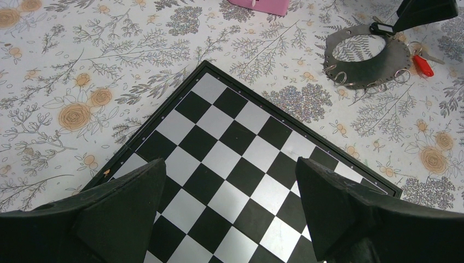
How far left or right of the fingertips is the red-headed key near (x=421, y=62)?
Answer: Right by 33 centimetres
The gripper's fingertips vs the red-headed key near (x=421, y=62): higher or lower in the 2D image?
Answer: Lower
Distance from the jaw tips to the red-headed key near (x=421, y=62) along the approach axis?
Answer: Roughly 27 centimetres
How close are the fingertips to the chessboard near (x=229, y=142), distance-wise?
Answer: Roughly 15 centimetres
